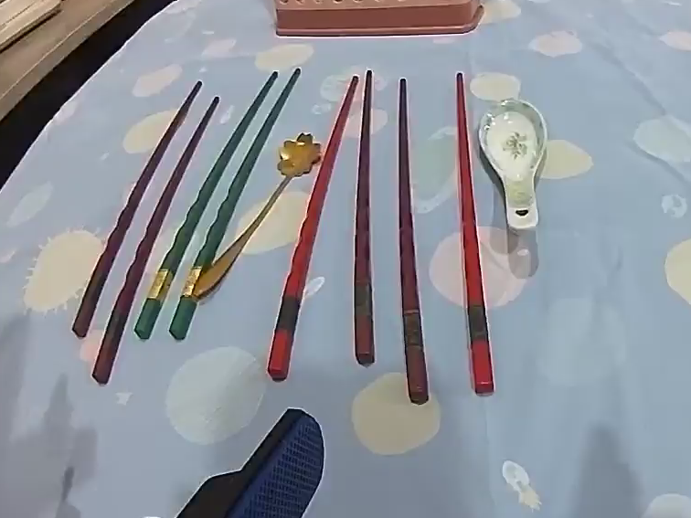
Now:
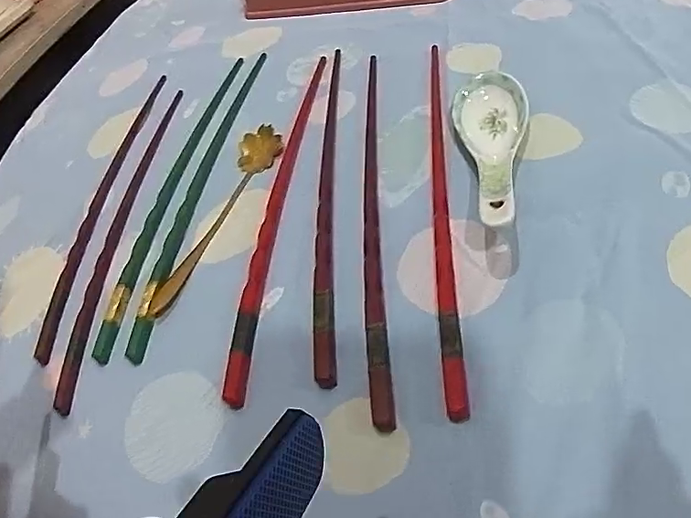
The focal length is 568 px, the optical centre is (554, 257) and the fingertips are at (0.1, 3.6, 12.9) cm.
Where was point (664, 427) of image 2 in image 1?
[660, 408]
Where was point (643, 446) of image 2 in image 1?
[641, 424]
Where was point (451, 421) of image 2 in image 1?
[477, 394]
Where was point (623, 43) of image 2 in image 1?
[628, 80]
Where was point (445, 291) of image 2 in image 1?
[473, 285]
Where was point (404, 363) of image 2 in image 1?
[436, 344]
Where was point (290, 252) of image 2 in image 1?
[329, 247]
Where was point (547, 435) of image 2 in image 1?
[560, 409]
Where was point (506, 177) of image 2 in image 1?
[528, 191]
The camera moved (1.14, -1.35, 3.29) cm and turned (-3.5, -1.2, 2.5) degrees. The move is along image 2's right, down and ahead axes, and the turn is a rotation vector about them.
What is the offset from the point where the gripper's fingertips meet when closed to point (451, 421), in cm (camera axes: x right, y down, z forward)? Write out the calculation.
Same point in image 1: (477, 394)
Lens distortion: small
Without the rotation = (477, 394) rotated by (3.5, 1.2, -2.5) degrees = (495, 360)
Parallax in y = 360 - 421 = -61 px
Pixels from centre = 360 - 257 = 103 px
Depth = (focal length * move down - pixels from centre * move ahead) / parallax = (568 * (-1.35) - 103 * 3.29) / (-61) = (-766.8 - 338.87) / (-61) = -1105.67 / (-61) = 18.1 cm
Right of the camera ~ -3.4 cm
Down from the camera ~ 5.5 cm
Offset = (right, down, depth) - fingertips = (-3.4, 5.5, 18.1) - (0.1, 3.6, 12.9) = (-3.5, 1.9, 5.2) cm
Between the fingers? no
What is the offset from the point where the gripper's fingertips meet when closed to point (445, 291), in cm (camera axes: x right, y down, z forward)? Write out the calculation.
Same point in image 1: (473, 285)
Lens distortion: small
Without the rotation = (473, 285) rotated by (3.5, 1.2, -2.5) degrees = (486, 253)
Parallax in x = 486 - 445 = 41 px
Pixels from centre = 486 - 554 = -68 px
Depth = (focal length * move right - pixels from centre * move ahead) / parallax = (568 * 1.14 - (-68) * 3.29) / 41 = (647.52 - (-223.72)) / 41 = 871.24 / 41 = 21.2 cm
Right of the camera = (x - centre x) * depth / focal length = (445 - 554) * 21.2 / 568 = -4.1 cm
Down from the camera = (y - centre y) * depth / focal length = (291 - 257) * 21.2 / 568 = 1.3 cm
Offset = (right, down, depth) - fingertips = (-4.1, 1.3, 21.2) - (0.1, 3.6, 12.9) = (-4.2, -2.3, 8.3) cm
Between the fingers? no
